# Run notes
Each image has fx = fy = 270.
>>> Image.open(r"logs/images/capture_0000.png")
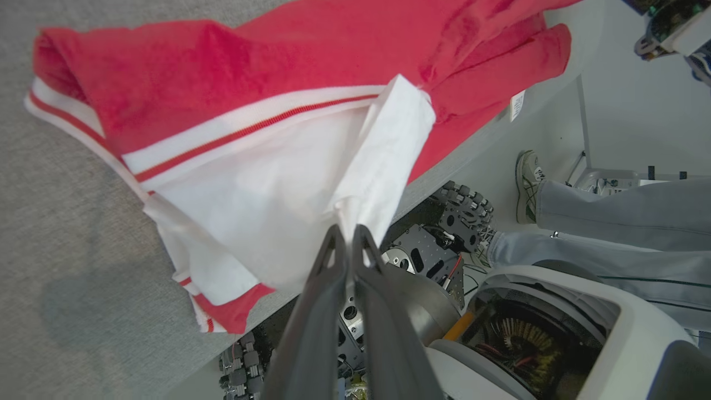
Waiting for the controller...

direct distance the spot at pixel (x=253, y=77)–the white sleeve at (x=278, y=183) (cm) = 5
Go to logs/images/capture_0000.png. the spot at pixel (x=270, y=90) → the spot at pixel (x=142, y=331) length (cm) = 14
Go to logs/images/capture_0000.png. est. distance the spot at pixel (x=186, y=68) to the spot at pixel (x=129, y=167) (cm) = 5
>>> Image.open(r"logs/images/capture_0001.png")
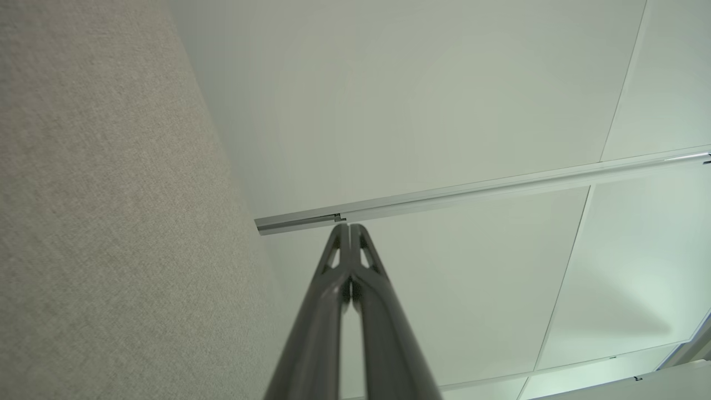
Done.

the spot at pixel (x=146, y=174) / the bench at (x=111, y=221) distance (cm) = 5
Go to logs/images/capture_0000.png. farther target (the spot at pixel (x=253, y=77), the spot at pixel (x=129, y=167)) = spot at pixel (x=253, y=77)
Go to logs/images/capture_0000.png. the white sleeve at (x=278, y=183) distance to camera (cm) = 13
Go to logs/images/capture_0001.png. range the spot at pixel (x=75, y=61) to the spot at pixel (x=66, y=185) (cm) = 8
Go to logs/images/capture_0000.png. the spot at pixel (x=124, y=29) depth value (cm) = 11
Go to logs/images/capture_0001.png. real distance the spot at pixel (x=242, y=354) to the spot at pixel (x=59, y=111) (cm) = 28
